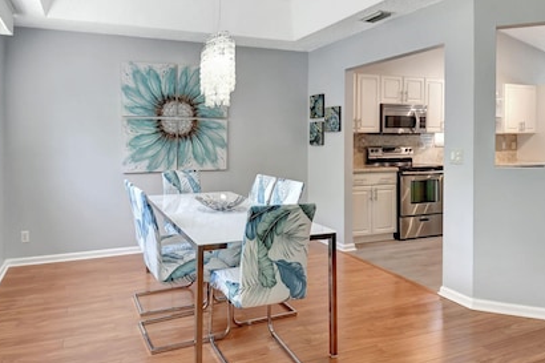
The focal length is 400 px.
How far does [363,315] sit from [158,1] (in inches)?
133

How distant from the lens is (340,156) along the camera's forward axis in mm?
4676

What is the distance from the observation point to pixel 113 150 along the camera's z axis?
163 inches

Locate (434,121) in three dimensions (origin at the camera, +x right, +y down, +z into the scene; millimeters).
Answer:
(2192, -833, 5710)

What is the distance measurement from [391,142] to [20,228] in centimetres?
472

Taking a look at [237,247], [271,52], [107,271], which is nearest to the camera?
[237,247]

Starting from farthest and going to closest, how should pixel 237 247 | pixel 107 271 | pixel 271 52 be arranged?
pixel 271 52 > pixel 107 271 > pixel 237 247

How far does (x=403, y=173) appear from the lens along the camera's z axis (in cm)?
534

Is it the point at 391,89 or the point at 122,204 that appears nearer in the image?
the point at 122,204

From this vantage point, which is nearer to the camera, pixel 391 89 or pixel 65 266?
pixel 65 266

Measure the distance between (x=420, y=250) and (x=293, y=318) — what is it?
251cm

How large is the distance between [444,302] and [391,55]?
7.28 ft

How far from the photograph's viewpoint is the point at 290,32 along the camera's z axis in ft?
14.6

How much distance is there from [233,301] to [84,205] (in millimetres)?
2650

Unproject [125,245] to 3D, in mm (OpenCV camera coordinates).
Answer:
(-1626, 699, 4308)

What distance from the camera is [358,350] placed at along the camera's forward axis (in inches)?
99.9

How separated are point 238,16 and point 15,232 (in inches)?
125

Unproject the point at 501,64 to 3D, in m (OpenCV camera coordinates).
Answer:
(3.01, -1.56, 5.57)

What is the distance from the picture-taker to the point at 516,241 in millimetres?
3176

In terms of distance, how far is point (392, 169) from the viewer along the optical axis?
5.32 metres

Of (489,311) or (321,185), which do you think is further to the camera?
(321,185)

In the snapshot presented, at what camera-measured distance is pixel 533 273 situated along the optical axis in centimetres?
315

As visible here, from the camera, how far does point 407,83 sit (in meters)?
5.45
